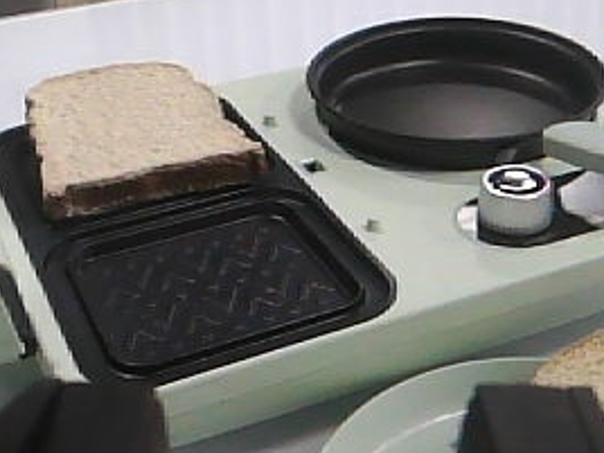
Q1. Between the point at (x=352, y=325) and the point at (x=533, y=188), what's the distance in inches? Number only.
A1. 4.6

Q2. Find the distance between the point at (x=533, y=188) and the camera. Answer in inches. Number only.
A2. 19.5

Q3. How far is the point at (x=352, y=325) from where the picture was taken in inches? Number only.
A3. 17.2

